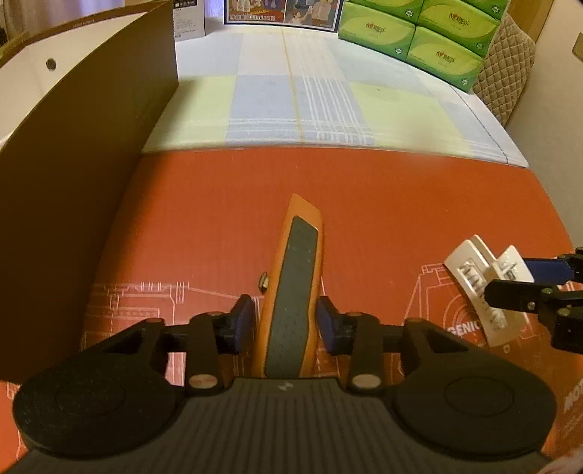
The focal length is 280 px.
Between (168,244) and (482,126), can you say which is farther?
(482,126)

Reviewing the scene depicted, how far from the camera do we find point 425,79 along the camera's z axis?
0.386 metres

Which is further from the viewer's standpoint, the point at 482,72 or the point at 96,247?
the point at 482,72

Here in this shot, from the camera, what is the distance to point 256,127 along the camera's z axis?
25.9 cm

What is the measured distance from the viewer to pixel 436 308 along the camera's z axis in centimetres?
18.3

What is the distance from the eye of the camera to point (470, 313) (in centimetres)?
18.3

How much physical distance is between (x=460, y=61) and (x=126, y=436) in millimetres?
568

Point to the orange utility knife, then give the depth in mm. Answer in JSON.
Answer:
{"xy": [294, 288], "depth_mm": 155}

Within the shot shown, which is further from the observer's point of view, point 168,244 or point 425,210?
point 425,210

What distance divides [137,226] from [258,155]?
121mm

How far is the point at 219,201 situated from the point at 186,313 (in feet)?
0.299

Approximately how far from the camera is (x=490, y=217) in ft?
0.785

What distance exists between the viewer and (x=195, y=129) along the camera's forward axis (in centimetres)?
25.1

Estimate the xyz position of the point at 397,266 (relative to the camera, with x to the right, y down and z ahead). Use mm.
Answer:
(80, 22, 199)

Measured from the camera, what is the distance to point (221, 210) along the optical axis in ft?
0.679

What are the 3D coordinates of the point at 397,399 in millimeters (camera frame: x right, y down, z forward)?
(24, 37, 53)

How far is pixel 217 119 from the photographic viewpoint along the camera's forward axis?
0.261m

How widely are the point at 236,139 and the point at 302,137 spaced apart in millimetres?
64
